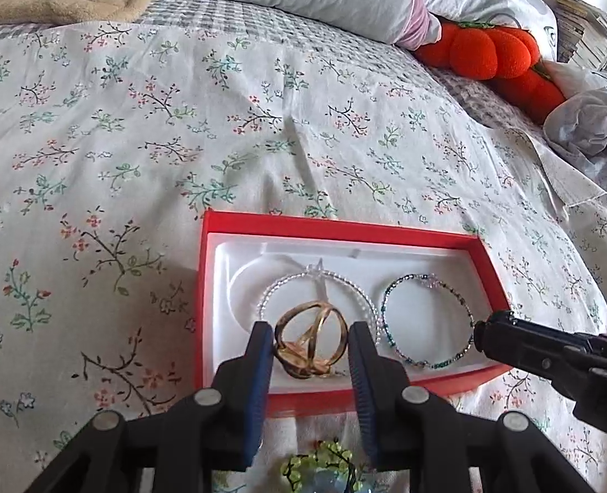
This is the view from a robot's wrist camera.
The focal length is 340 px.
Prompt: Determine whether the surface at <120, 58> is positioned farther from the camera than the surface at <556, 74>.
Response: no

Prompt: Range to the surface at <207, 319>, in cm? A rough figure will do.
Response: 14 centimeters

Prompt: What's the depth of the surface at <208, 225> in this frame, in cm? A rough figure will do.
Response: 16 centimeters

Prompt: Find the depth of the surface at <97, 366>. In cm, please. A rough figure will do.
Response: 14 centimeters

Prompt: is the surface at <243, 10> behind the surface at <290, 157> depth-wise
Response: yes

